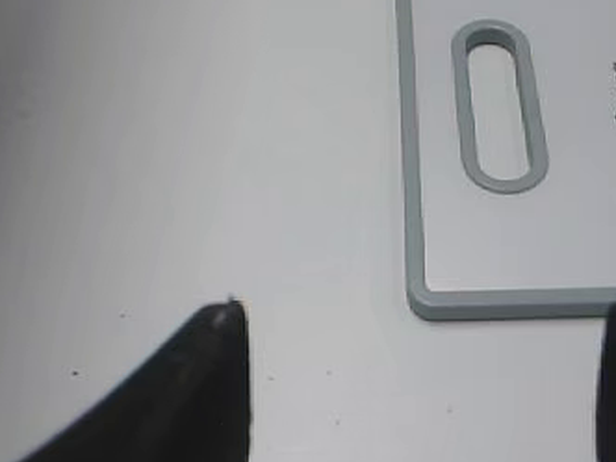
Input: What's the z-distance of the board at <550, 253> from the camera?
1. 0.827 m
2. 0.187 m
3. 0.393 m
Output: 3. 0.393 m
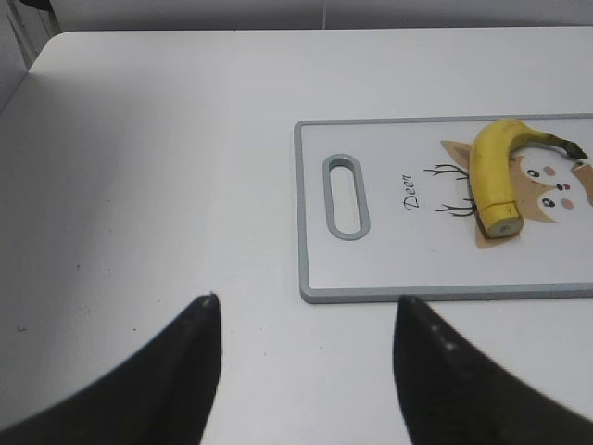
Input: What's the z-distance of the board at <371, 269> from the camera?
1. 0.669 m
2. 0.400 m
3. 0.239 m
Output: 2. 0.400 m
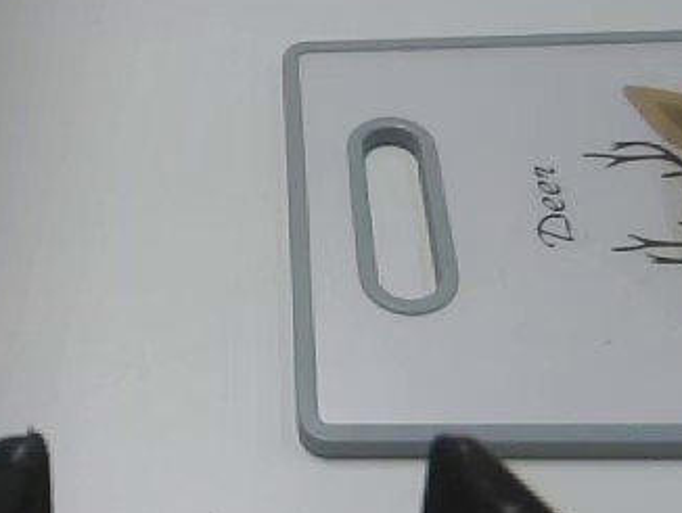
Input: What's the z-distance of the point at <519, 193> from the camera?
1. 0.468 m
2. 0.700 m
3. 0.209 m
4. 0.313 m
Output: 1. 0.468 m
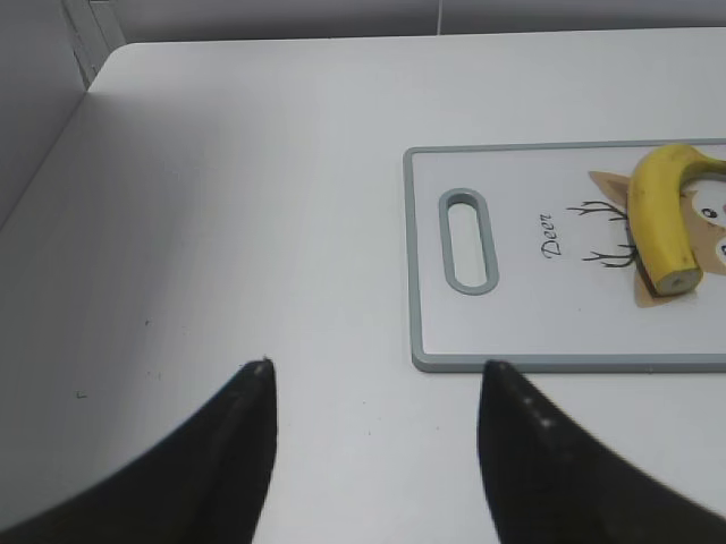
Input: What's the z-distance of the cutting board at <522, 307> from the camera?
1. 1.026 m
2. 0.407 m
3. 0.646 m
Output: 2. 0.407 m
